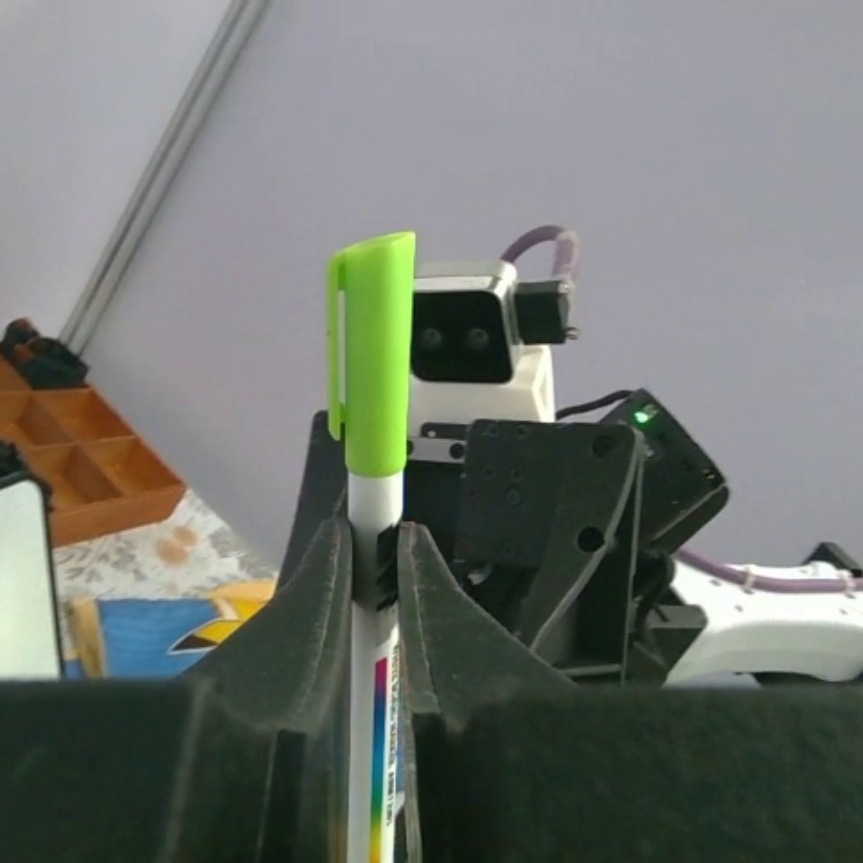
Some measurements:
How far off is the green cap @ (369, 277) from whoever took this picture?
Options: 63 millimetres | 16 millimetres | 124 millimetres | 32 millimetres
124 millimetres

